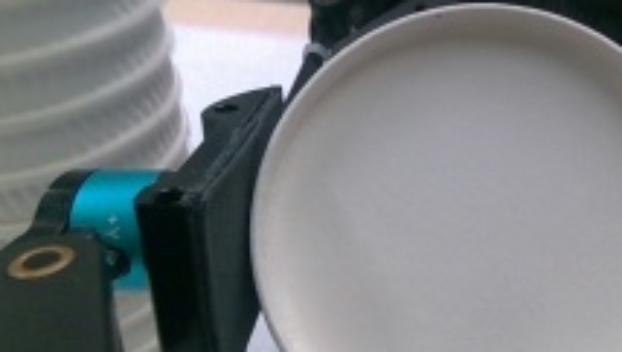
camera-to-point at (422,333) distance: 0.084 meters.
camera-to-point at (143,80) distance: 0.172 meters.
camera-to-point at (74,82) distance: 0.158 meters.
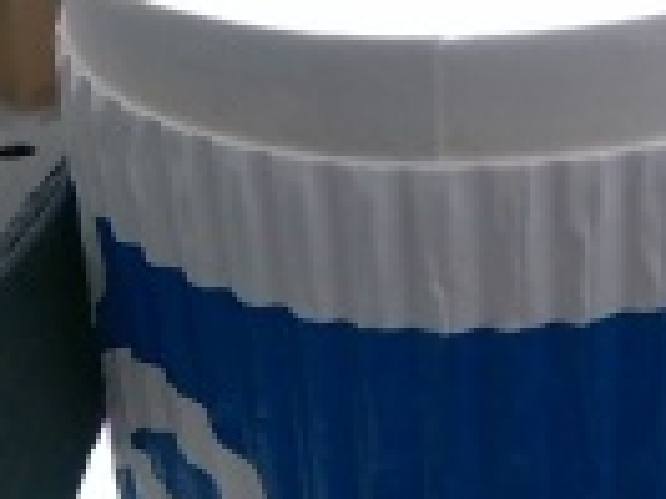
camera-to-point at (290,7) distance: 0.069 meters.
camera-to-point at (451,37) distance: 0.062 meters.
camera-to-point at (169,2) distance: 0.069 meters.
